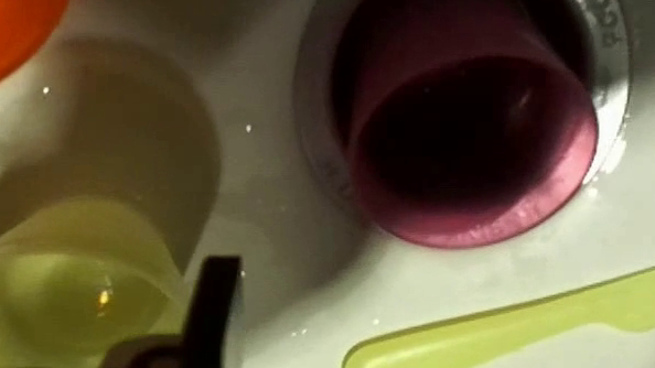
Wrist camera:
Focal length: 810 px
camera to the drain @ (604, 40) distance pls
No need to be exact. 27 cm
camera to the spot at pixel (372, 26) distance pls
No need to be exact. 26 cm
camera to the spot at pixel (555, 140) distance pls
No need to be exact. 28 cm
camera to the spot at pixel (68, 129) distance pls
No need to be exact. 25 cm
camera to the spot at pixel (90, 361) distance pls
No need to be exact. 26 cm
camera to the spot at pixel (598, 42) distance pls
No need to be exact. 27 cm
